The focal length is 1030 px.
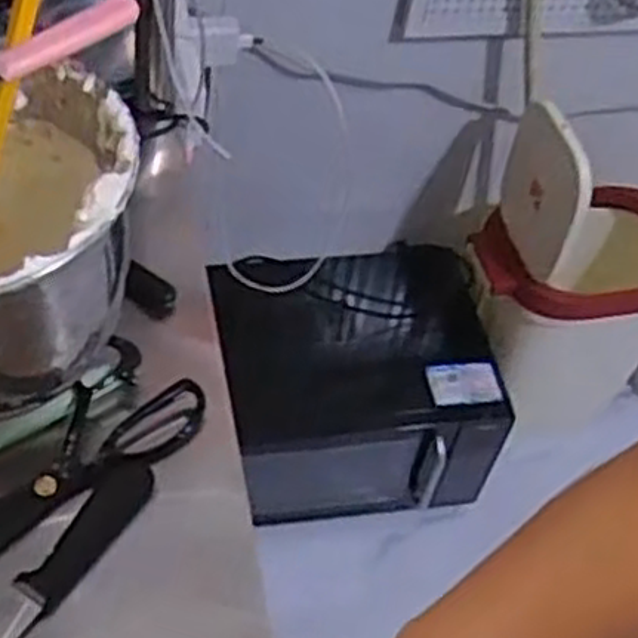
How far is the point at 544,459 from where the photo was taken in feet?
5.516

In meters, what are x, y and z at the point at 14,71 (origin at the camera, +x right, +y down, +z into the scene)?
(-0.191, -0.155, 0.625)

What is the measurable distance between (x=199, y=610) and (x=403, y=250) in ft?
2.988

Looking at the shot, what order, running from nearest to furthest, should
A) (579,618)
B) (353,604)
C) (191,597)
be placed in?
(579,618) < (191,597) < (353,604)

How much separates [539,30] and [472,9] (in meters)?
0.093

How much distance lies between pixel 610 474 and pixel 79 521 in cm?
34.4

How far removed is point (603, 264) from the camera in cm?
136.7

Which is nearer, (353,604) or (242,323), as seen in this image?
(242,323)

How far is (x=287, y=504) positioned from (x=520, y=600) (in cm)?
91.8

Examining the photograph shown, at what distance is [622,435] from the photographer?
168.7 centimetres

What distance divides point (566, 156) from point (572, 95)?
0.132 metres

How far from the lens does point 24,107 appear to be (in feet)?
2.248

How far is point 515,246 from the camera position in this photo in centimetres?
134.3

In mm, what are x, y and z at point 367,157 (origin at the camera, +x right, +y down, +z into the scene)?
(64, -216, 1381)

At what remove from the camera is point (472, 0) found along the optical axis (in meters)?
1.207

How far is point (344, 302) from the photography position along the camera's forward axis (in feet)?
4.641

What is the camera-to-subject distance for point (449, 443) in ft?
4.344

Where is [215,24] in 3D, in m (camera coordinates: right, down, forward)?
(-0.103, -0.292, 1.007)

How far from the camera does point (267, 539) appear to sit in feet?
4.732

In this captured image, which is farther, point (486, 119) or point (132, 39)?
point (486, 119)

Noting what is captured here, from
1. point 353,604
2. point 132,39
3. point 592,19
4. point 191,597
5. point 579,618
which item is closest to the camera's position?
point 579,618

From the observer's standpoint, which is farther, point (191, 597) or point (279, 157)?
point (279, 157)

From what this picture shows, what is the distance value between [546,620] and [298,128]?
2.995 feet
